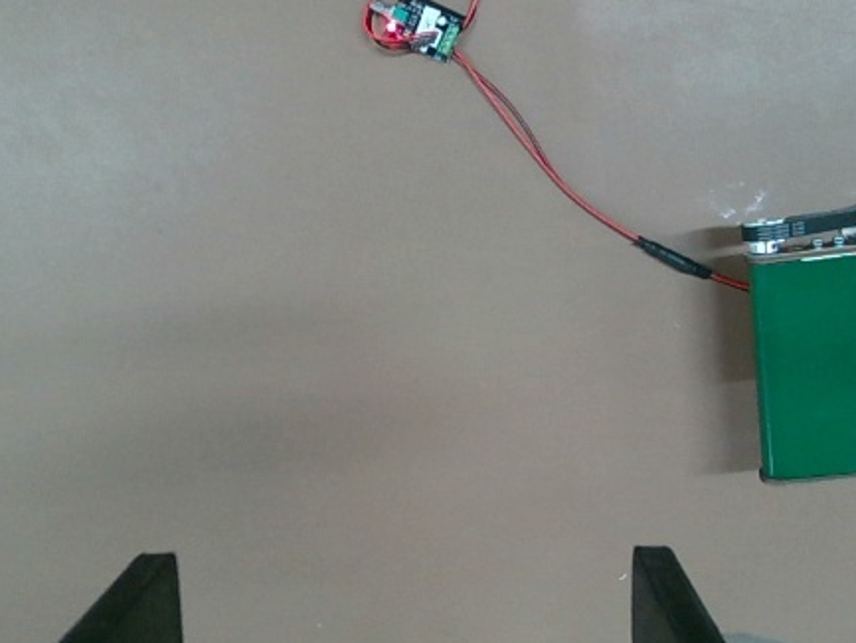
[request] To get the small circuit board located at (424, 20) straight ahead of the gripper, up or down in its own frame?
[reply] Up.
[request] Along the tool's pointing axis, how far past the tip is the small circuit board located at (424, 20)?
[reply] 39.2 cm.
